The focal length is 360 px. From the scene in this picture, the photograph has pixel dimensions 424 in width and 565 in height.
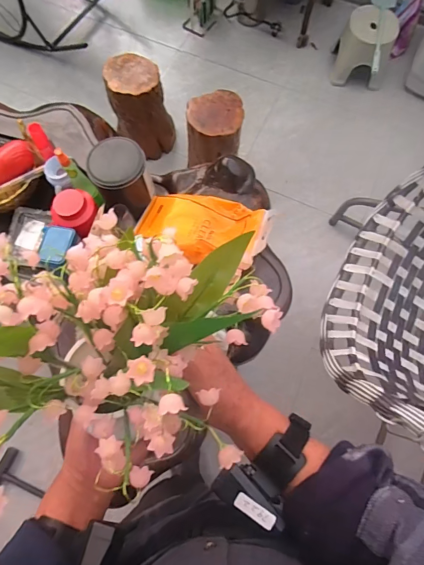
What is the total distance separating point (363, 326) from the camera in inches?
35.16

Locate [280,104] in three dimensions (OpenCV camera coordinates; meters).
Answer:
(0.331, -0.868, 1.757)

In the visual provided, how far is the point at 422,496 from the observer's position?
28.8cm

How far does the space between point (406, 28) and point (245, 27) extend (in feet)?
2.560

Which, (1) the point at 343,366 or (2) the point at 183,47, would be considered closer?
(1) the point at 343,366

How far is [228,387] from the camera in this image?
13.91 inches

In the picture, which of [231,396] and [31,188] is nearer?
[231,396]

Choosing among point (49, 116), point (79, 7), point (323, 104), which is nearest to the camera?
point (49, 116)

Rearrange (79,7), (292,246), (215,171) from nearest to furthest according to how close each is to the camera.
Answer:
(215,171) → (292,246) → (79,7)

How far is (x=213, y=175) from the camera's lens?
35.23 inches

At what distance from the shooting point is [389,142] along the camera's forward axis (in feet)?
5.355

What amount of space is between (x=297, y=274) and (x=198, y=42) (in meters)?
1.370

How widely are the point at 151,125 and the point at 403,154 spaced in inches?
43.52

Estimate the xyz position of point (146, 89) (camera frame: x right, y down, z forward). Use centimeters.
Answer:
(-24.3, -71.8, 134.2)

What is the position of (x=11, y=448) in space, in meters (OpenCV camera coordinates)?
(-0.699, 0.578, 1.259)

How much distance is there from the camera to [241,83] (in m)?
1.832

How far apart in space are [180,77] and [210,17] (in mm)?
379

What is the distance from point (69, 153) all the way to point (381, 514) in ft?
3.292

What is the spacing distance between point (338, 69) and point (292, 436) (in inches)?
75.11

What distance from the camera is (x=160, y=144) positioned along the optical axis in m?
1.588

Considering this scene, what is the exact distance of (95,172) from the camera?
79.9 centimetres

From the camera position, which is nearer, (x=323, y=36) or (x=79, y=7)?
(x=323, y=36)

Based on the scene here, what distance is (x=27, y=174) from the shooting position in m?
0.911
